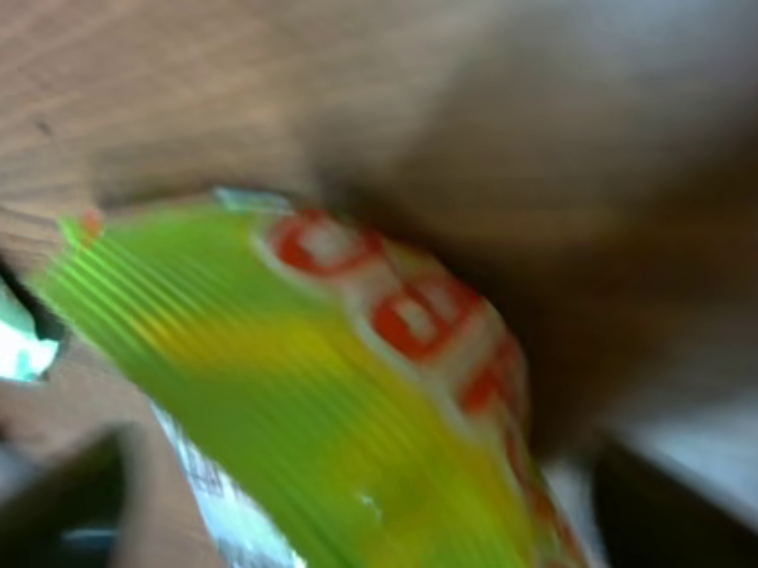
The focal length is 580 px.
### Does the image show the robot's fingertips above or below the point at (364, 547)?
Above.

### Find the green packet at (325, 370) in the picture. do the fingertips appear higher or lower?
Lower.

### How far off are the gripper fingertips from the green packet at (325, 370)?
23 millimeters.

